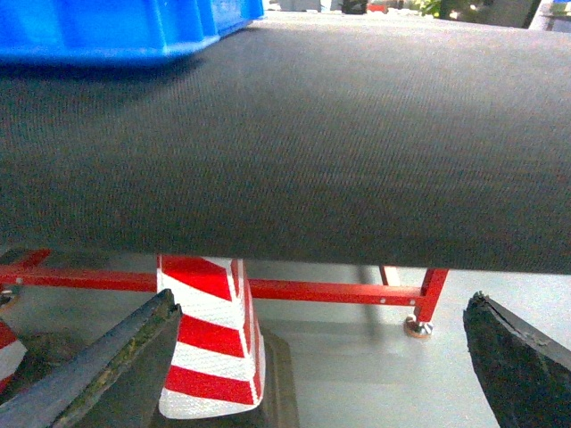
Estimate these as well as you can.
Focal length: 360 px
> Which of the two, the point at (549, 352) or the point at (150, 218), is further from the camera?
point at (150, 218)
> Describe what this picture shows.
A dark tabletop with a blue object at its far left corner stands over a grey floor, with red bars and a striped red and white object below and two dark gripper fingers at the bottom edges.
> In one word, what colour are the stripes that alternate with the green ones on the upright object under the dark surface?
White, though the other stripes are red rather than green.
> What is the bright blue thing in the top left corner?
It looks like part of a blue plastic bin or tray.
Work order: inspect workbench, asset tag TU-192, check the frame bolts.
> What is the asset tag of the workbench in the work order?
The workbench's asset tag is TU-192.
